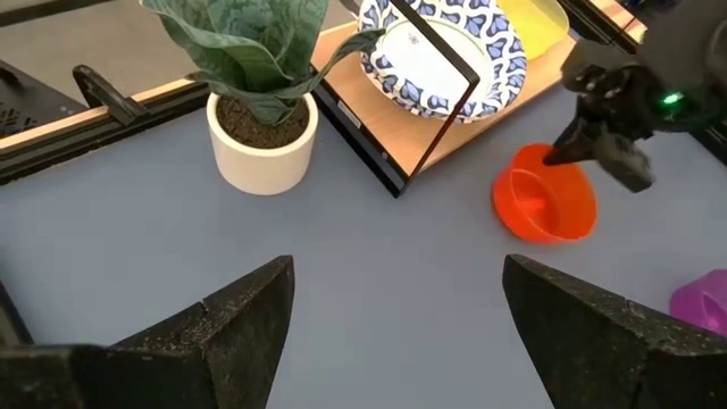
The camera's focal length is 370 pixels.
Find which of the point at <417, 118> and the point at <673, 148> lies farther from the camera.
point at <673, 148>
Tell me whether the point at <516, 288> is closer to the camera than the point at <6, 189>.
yes
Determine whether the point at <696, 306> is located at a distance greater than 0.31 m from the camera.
yes
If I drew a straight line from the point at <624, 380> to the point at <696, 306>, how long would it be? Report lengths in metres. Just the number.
0.510
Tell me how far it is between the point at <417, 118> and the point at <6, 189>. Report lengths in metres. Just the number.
0.400
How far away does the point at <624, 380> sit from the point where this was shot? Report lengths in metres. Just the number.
0.064
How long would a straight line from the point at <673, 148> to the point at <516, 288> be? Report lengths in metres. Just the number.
0.714
